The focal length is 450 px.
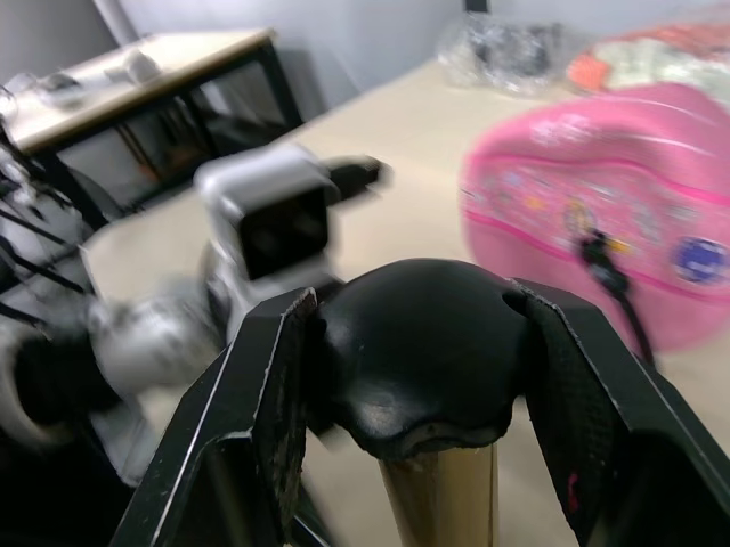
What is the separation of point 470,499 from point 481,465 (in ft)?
0.037

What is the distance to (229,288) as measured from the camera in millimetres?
210

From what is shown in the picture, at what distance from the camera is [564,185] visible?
10.47 inches

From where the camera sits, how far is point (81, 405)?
24.5cm

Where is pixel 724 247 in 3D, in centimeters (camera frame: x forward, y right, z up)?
(21.0, 17.3, 1.0)

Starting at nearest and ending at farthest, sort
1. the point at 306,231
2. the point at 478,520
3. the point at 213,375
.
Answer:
the point at 213,375 → the point at 478,520 → the point at 306,231

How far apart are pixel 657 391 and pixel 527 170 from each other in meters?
0.231

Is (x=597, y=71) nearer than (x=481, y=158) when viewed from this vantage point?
No

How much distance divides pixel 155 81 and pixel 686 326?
1.339 meters

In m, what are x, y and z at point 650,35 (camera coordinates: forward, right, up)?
(0.532, 0.348, 0.282)

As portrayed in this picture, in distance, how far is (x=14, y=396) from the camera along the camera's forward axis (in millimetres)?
229

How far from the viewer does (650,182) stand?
0.232m

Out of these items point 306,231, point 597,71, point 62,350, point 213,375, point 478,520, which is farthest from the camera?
point 597,71

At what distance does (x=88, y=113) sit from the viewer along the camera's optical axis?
1.127 metres

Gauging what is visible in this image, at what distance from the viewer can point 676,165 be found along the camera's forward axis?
219 millimetres

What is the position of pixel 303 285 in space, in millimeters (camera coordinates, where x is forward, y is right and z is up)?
(202, -27, -8)

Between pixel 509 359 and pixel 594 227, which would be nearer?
pixel 509 359

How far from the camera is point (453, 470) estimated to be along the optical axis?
8.6 centimetres

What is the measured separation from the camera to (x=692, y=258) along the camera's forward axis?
0.220m

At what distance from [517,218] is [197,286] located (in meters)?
0.197

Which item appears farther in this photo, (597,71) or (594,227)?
(597,71)

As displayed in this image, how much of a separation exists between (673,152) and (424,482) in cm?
21.8

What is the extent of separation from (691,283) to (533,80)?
47.7cm
